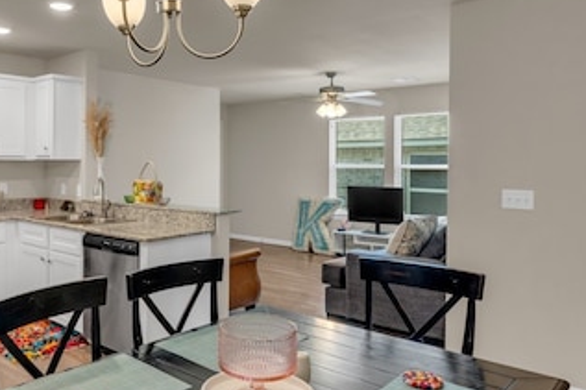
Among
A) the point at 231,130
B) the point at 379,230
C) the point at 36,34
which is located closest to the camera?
the point at 36,34

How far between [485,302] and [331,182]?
4902 millimetres

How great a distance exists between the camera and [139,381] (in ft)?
5.04

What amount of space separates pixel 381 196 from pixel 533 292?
4.10 meters

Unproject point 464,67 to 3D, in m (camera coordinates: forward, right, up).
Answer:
(3.78, 1.11, 0.86)

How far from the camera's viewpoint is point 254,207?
932 centimetres

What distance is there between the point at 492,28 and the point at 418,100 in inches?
161

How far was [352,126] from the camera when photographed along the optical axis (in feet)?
27.5

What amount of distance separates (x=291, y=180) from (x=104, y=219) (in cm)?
475

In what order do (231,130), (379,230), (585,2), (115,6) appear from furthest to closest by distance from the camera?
(231,130) > (379,230) > (585,2) > (115,6)

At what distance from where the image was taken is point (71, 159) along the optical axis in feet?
15.5

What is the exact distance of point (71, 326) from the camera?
176cm

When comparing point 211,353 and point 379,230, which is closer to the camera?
point 211,353

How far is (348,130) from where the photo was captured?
8.43 meters

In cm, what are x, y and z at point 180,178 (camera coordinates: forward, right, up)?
(661, -148, 22)

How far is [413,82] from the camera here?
289 inches

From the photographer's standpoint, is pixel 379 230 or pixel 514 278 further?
pixel 379 230

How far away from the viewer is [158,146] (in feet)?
20.4

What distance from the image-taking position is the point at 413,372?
69.3 inches

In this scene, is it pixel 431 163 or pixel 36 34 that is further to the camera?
pixel 431 163

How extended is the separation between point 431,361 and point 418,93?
628cm

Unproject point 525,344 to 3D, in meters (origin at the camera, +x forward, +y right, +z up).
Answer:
(3.65, 1.42, -0.94)

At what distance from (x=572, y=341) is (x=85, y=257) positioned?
3221mm
